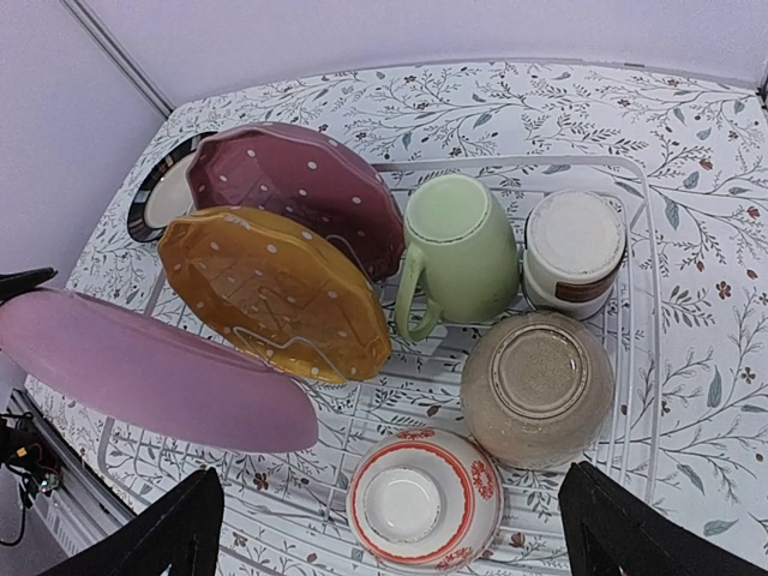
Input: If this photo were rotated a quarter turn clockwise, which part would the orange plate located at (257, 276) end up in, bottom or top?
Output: top
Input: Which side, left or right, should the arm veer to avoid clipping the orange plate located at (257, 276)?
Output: right
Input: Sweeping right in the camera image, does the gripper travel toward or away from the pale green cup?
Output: toward
